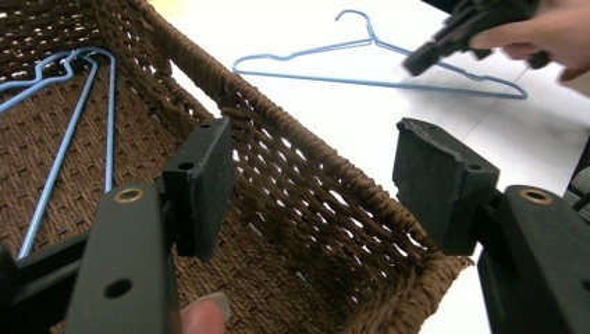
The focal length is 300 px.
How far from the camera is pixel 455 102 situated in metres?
0.383

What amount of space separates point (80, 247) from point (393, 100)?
356 mm

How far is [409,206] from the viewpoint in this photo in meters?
0.105

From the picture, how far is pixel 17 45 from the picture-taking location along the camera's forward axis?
281mm

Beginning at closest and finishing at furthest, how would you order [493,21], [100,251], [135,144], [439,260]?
[100,251] → [439,260] → [135,144] → [493,21]

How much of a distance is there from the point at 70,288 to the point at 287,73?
13.41 inches

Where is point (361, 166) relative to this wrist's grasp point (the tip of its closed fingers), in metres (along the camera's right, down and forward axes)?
(0.060, 0.004, 0.188)

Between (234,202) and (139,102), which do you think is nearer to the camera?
(234,202)

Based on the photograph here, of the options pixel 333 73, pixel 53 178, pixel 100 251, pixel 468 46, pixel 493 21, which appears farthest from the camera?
pixel 333 73

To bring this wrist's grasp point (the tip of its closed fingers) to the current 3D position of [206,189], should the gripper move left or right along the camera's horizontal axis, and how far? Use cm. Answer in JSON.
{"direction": "left", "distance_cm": 2.9}

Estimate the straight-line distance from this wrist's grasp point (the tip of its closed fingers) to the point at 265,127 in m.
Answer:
0.073

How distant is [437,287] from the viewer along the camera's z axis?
106mm

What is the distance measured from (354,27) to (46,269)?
0.492 m

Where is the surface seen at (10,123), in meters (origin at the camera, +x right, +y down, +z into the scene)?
(-0.251, -0.039, 0.264)

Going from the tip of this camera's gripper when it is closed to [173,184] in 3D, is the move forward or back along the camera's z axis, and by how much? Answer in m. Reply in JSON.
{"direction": "back", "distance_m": 0.030}

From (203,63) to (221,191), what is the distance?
0.119 metres

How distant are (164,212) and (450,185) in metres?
0.076

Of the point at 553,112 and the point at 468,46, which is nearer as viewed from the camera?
the point at 468,46

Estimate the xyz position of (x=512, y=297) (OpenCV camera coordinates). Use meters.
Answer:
(0.047, 0.028, 0.065)

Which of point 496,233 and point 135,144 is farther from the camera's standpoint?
point 135,144

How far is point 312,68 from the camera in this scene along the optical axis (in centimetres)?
38.5

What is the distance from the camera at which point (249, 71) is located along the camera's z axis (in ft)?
1.195

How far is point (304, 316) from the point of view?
0.665 feet

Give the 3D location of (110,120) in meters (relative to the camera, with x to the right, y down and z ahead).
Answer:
(-0.170, -0.043, 0.276)

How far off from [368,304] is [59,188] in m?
0.242

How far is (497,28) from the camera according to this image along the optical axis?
0.300 meters

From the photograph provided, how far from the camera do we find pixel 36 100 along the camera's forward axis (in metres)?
0.284
